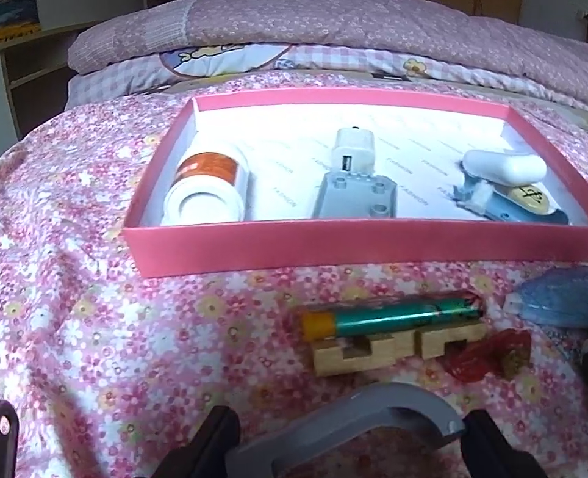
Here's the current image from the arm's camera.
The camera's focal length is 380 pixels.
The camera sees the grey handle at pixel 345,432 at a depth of 0.10 meters.
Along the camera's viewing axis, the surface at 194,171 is 0.18 meters out.
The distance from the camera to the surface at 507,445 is 0.07 meters.
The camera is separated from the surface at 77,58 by 0.69 meters.
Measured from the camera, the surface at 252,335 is 0.16 meters away.
